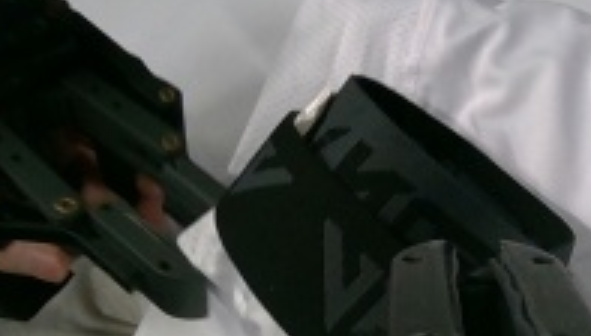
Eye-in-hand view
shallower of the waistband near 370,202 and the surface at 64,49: the waistband near 370,202
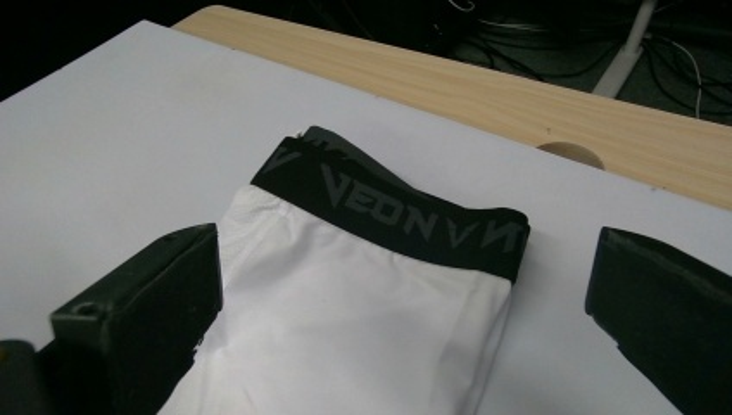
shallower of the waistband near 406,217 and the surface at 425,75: the waistband near 406,217
